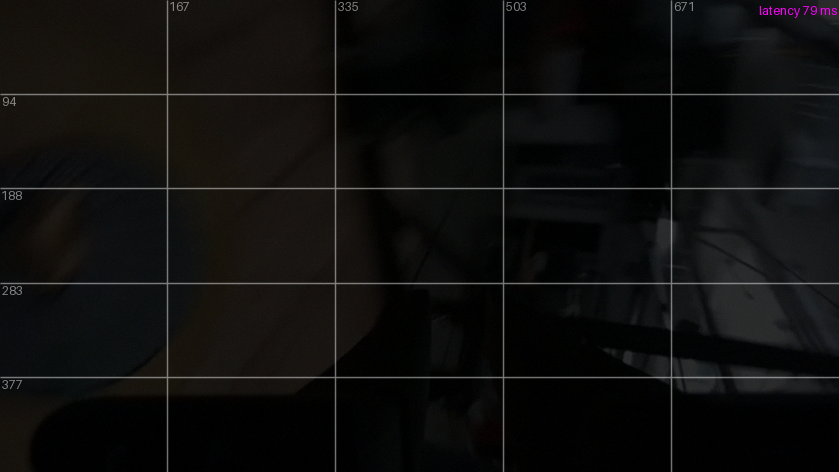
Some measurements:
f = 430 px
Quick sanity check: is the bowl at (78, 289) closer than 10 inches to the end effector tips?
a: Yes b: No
a

